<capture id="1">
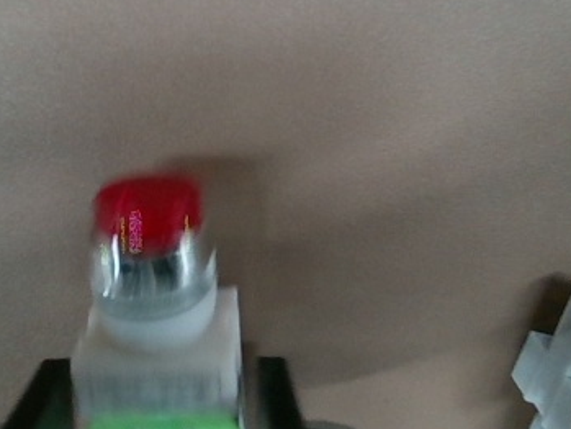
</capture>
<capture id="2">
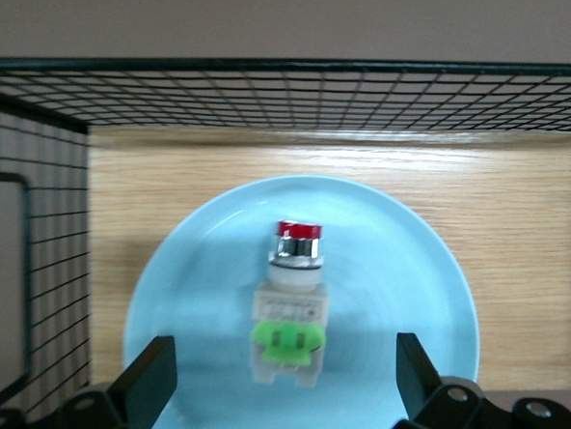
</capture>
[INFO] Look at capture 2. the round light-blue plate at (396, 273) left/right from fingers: Right 6 centimetres
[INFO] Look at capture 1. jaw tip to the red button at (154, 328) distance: 3 centimetres
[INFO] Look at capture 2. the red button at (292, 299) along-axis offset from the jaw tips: 2 centimetres
